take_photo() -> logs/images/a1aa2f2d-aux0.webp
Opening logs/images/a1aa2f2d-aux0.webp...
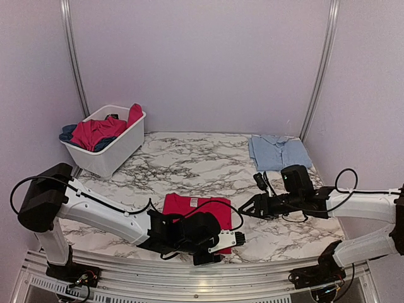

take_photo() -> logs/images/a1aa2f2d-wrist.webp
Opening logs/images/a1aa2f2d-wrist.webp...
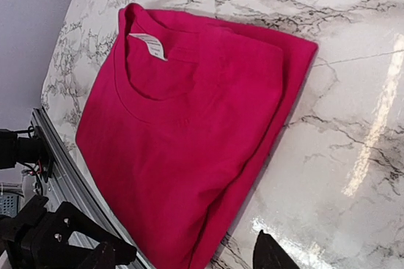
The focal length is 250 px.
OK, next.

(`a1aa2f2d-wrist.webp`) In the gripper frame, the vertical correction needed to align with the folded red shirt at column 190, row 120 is 0.5cm up.
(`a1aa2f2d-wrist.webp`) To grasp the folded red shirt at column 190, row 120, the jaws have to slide right.
